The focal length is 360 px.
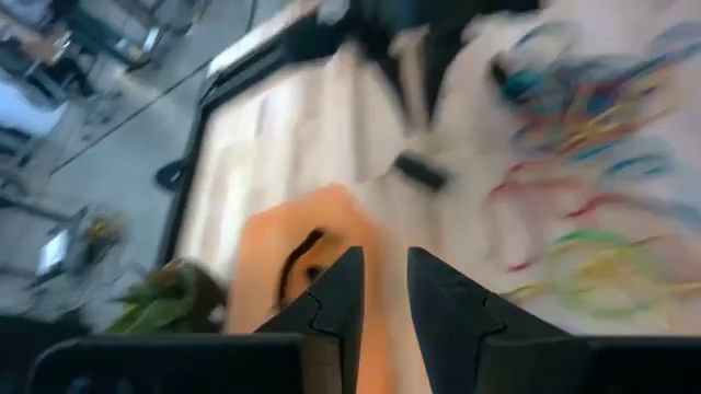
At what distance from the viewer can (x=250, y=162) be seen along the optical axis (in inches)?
20.54

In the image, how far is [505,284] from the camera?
26.3 centimetres

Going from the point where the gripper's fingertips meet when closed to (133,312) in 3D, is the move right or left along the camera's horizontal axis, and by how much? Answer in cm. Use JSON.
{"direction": "left", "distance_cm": 21.0}

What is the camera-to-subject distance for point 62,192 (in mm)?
3447

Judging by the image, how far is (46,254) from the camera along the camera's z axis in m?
2.825

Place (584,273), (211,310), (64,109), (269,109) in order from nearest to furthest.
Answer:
(584,273), (211,310), (269,109), (64,109)

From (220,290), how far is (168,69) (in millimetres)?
3697

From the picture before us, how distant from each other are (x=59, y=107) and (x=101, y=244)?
218.1cm

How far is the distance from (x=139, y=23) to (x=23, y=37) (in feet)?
3.195

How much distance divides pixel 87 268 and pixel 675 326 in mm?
3261

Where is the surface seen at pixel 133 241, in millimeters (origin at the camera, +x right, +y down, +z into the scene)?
(-1510, 281, 2410)

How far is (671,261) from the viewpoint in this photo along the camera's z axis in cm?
21.6

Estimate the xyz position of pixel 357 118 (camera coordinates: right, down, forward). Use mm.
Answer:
(5, -99, 432)

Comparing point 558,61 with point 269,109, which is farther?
point 269,109

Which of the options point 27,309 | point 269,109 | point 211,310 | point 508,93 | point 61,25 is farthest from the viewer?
point 61,25

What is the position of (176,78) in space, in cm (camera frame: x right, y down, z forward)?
(-160.9, -111.2, 320.6)

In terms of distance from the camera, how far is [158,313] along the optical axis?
1.070 ft

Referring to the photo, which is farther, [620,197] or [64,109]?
[64,109]

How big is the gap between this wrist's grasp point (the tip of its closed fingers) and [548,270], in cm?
19.4

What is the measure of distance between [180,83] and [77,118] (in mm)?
1664

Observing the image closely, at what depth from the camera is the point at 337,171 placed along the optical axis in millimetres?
413

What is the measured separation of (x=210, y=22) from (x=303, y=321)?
12.965 ft

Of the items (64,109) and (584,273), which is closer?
(584,273)

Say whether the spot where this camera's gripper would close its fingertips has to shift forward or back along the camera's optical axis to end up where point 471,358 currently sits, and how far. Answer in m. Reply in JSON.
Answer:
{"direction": "back", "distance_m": 0.049}

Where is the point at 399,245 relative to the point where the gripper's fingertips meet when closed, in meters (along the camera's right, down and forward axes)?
(0.032, 0.023, 0.217)

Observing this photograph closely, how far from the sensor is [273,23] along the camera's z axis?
0.658 meters

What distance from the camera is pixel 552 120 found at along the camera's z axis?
294mm
